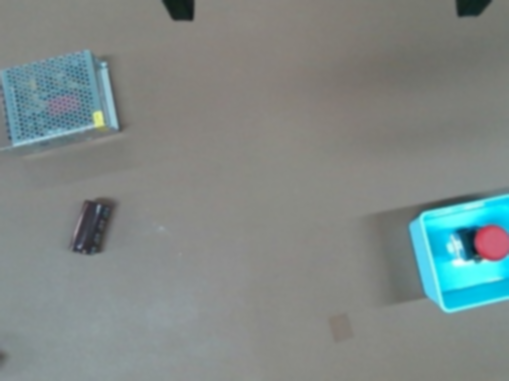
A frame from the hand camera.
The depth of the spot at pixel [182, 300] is 540 mm.
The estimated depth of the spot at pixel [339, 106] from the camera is 557 mm.
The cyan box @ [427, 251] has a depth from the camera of 463 mm.
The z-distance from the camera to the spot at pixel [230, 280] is 539 mm.
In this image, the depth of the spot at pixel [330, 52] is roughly 567 mm.
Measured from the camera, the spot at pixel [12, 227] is 565 mm away.
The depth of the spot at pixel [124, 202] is 560 mm.
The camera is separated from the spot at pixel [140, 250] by 551 mm.
